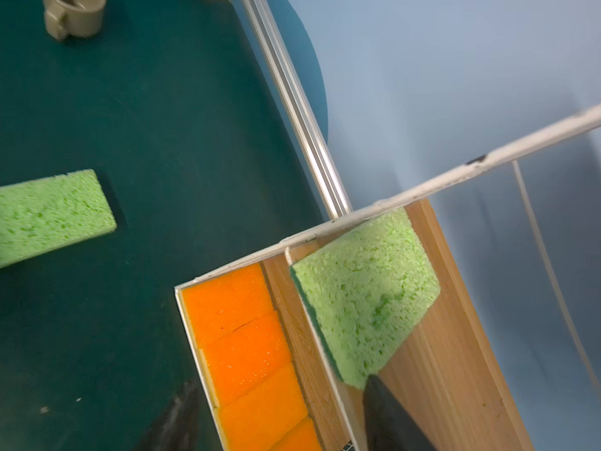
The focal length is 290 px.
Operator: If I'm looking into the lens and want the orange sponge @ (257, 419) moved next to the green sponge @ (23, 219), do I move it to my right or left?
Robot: Right
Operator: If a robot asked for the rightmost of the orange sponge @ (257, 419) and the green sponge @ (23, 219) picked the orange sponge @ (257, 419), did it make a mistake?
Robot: No
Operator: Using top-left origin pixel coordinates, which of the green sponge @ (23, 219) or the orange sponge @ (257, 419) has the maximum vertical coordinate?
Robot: The orange sponge
